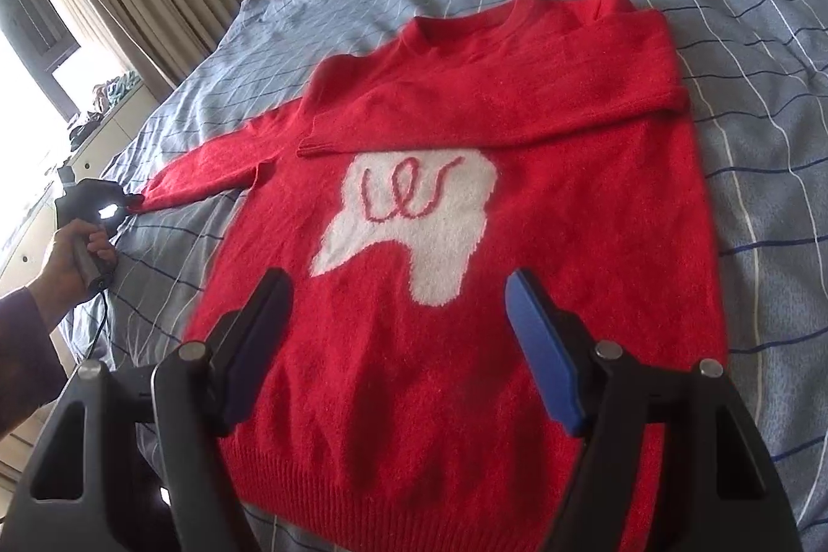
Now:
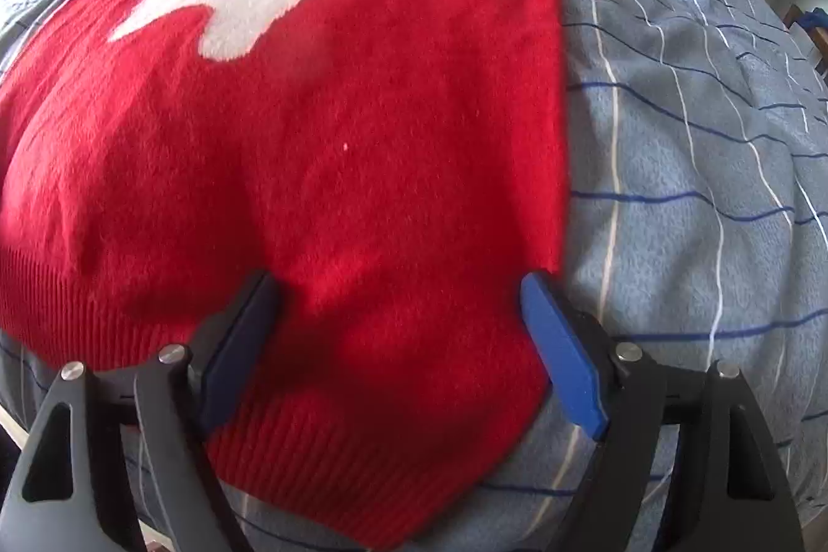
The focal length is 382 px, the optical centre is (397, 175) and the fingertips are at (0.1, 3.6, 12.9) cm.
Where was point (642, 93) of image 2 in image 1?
[777, 238]
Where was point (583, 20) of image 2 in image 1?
[720, 164]
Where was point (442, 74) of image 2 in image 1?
[619, 279]
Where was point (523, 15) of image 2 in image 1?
[673, 186]
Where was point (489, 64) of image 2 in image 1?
[655, 255]
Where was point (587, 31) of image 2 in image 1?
[727, 179]
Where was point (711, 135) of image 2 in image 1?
out of view
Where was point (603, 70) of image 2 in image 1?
[745, 227]
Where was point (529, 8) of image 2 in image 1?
[675, 174]
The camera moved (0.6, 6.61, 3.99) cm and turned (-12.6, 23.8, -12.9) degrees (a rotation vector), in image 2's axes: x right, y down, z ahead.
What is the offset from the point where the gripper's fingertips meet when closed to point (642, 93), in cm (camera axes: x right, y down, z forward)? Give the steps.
In image 1: (777, 238)
Lens distortion: too large to triangulate
Depth by eye ≈ 14.3 cm
Right of the camera ≈ 11.1 cm
Down from the camera ≈ -3.7 cm
From the fingertips = (right, down, depth) - fingertips = (11.1, -3.7, 14.3) - (0.1, 3.6, 12.9) = (11.0, -7.3, 1.4) cm
Between the fingers? no
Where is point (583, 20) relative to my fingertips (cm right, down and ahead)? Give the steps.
In image 1: (720, 164)
Lens distortion: too large to triangulate
Depth by eye ≈ 17.4 cm
Right of the camera ≈ 9.9 cm
Down from the camera ≈ -8.3 cm
From the fingertips = (right, down, depth) - fingertips = (9.9, -8.3, 17.4) - (0.1, 3.6, 12.9) = (9.8, -11.9, 4.5) cm
Between the fingers? no
